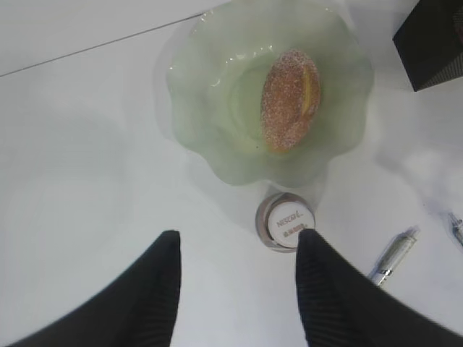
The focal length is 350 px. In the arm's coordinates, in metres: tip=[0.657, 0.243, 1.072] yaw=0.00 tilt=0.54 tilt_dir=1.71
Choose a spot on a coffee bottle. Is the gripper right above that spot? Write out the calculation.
Coffee bottle: at (286, 221)
Going straight down, the gripper lands at: (253, 232)
Error right in the picture ≈ 0.025 m
Error up in the picture ≈ 0.011 m
Picture right, in the arm's axes = (cos(yaw), sin(yaw)) = (cos(0.00), sin(0.00)) = (1.000, 0.000)
Picture up, in the arm's axes = (-sin(yaw), cos(yaw)) = (0.000, 1.000)
Move = error right × picture right + error up × picture up = 0.025 × (1.000, 0.000) + 0.011 × (0.000, 1.000) = (0.025, 0.011) m
Target = tip + move = (0.657, 0.243) + (0.025, 0.011) = (0.682, 0.254) m
Length of the move = √(0.025² + 0.011²) = 0.027 m
Lined up (within 0.02 m)? 0.027 ≥ 0.02, so no
